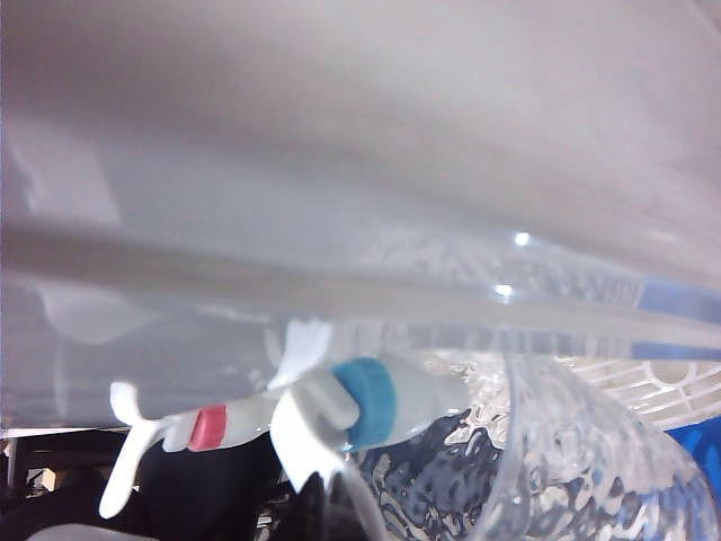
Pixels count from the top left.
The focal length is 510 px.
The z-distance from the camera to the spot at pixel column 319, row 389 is 125 mm.
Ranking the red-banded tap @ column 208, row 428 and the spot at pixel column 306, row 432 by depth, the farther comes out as the red-banded tap @ column 208, row 428.
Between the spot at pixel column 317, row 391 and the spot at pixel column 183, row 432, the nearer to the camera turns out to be the spot at pixel column 317, row 391.
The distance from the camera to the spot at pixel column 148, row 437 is 199 mm.
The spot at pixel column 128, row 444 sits 200 mm from the camera.
